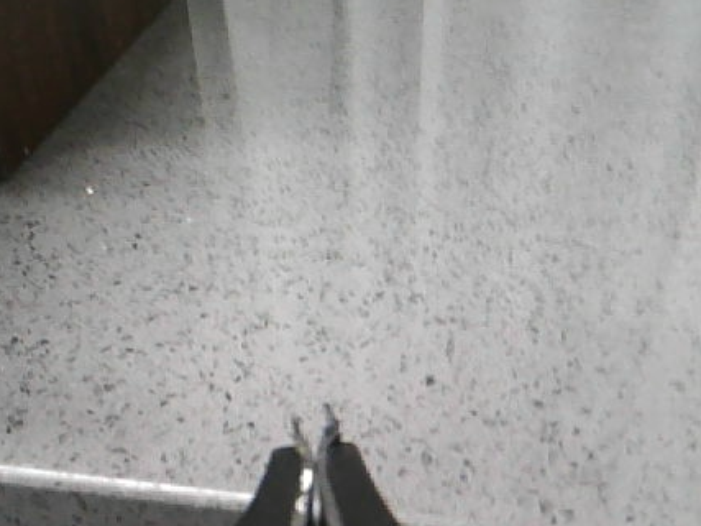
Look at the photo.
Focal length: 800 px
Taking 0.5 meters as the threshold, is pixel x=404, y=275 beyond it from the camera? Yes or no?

no

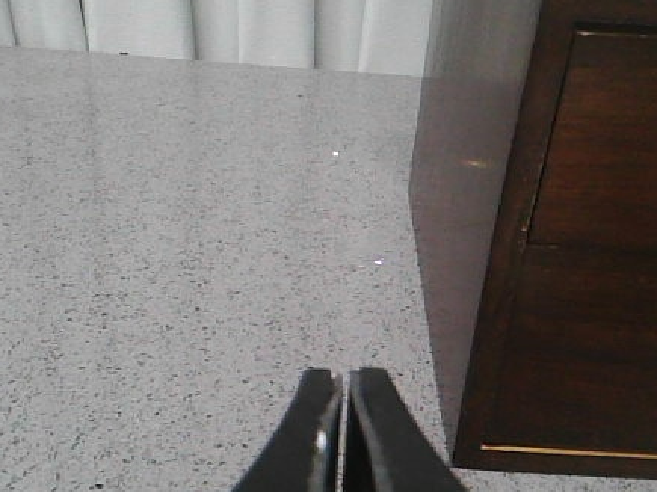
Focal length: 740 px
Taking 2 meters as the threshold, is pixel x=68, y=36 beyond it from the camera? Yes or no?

no

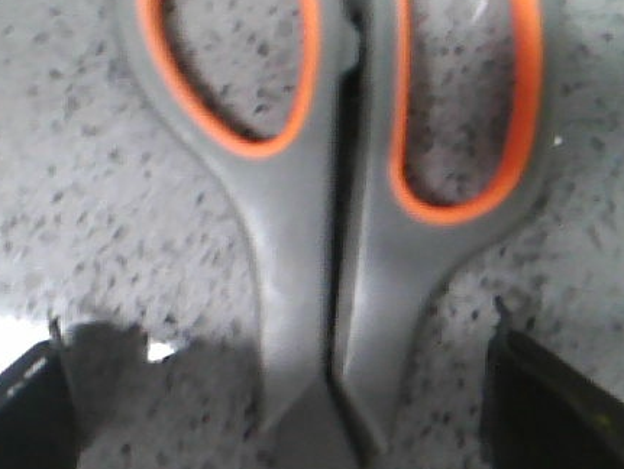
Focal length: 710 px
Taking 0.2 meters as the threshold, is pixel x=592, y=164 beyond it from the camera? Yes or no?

no

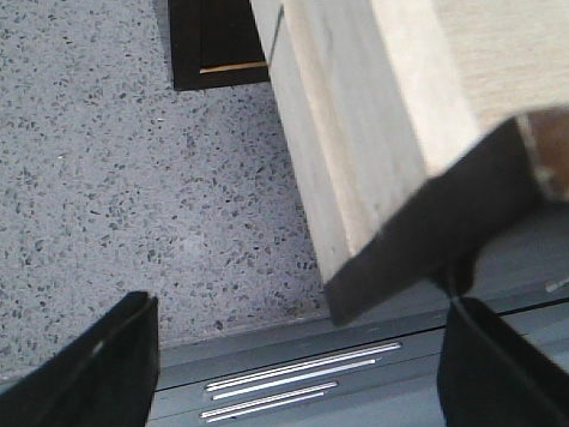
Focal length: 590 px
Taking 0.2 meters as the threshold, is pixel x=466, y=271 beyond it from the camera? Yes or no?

no

